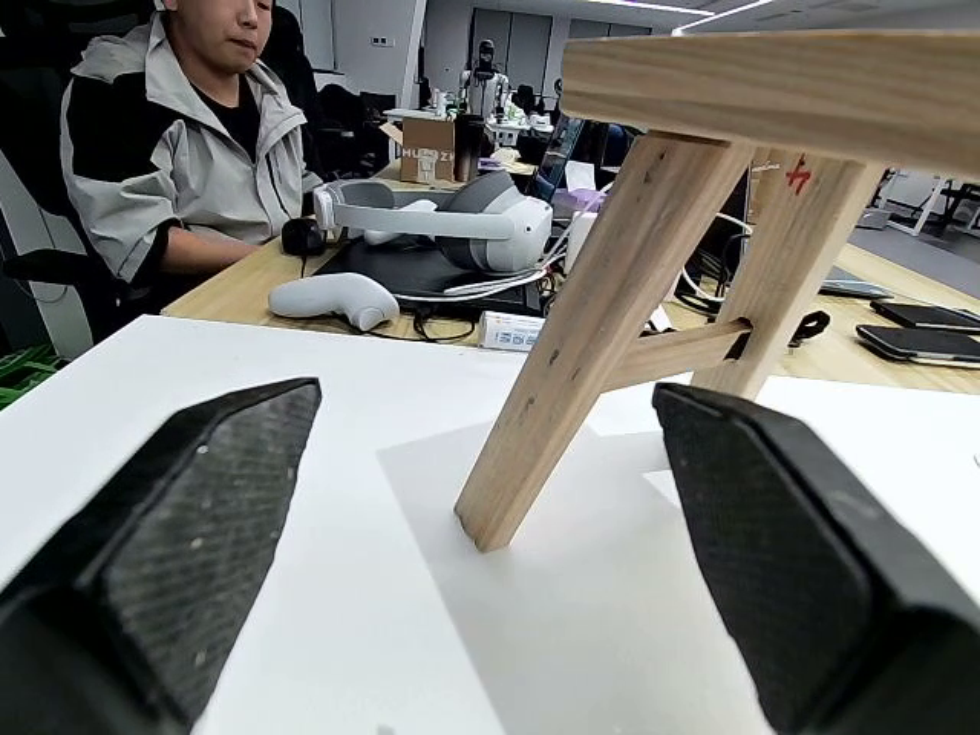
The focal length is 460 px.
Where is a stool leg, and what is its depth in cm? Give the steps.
Position in the image: (591, 329)
Edge pixels: (551, 308), (625, 353)
Size in pixels = sqrt((625 - 551)**2 + (353 - 308)**2) = 87 px
True size ~ 3.7 cm
Distance from the camera = focal length * true size / size in pixels = 460 * 3.7 / 87 = 19.6 cm
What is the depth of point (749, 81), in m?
0.108
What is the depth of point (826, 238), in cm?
20.6
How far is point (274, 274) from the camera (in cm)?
57.5
